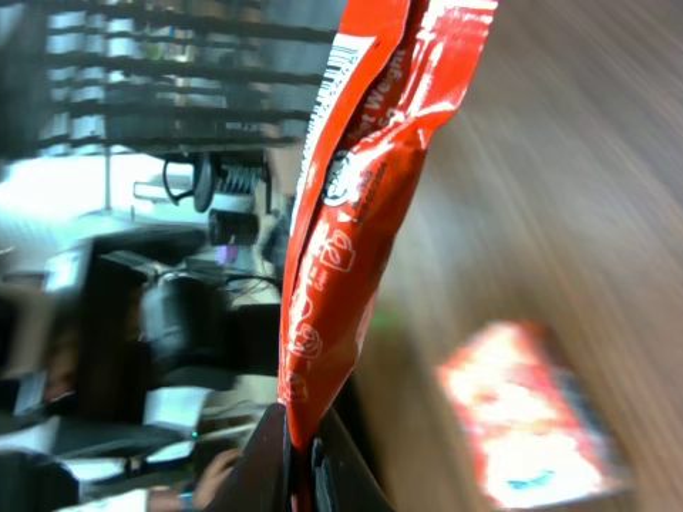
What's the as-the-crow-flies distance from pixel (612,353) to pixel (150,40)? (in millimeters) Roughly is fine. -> 288
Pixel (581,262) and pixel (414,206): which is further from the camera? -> pixel (414,206)
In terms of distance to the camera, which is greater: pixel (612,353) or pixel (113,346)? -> pixel (113,346)
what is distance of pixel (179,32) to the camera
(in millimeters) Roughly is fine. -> 264
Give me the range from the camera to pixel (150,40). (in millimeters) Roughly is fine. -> 263
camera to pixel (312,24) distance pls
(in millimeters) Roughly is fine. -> 288
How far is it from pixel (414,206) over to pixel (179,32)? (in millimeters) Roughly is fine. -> 185
